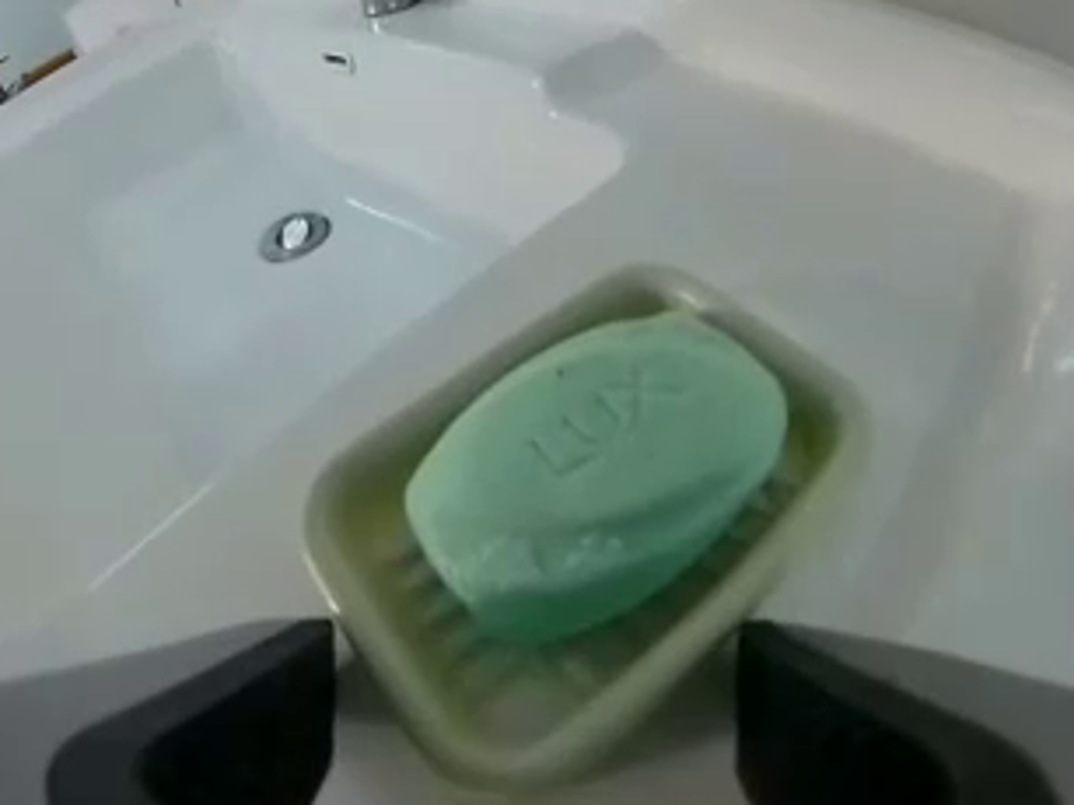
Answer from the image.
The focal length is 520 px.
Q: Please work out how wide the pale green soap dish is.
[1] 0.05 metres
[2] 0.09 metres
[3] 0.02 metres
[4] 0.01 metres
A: [2]
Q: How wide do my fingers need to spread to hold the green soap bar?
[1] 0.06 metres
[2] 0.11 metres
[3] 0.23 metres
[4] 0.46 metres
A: [1]
